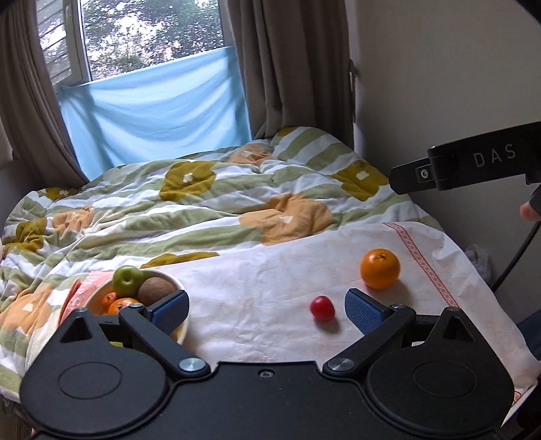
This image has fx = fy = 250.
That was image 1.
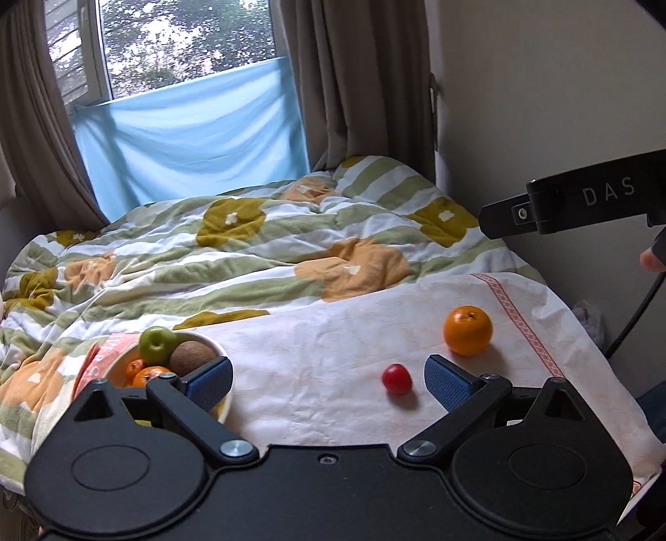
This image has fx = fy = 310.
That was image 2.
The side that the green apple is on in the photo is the left.
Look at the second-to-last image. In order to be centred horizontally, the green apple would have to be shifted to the right.
